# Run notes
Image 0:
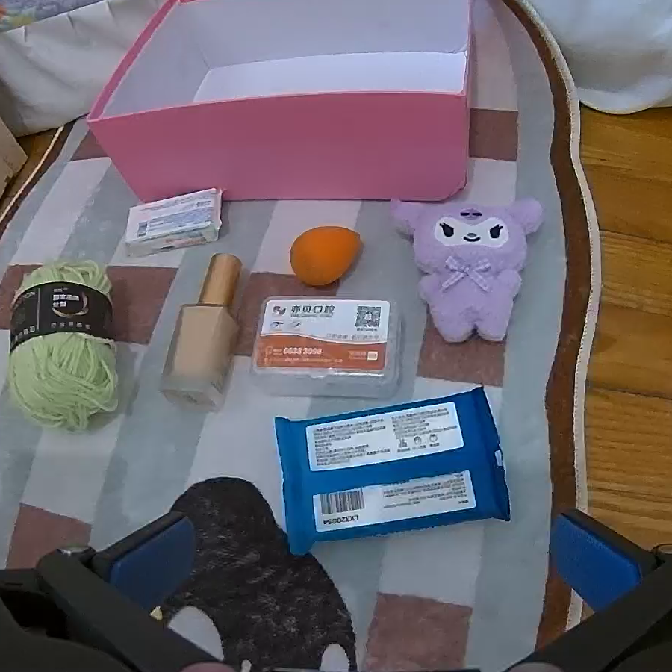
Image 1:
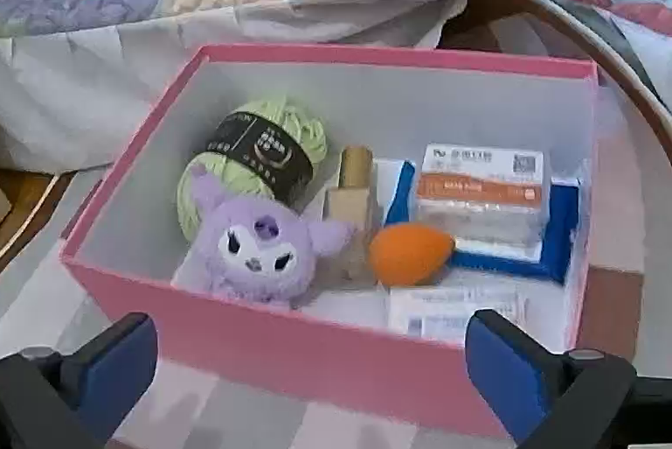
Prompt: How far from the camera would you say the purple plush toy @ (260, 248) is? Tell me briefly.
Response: Around 39.0 centimeters.

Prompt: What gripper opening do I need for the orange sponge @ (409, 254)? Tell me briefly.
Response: Approximately 5.3 centimeters.

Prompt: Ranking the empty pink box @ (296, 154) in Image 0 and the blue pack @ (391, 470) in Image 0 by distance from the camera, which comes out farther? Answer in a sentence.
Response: My answer is the empty pink box.

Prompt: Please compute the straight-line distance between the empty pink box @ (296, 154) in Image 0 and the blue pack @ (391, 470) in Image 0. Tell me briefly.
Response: About 23.2 centimeters.

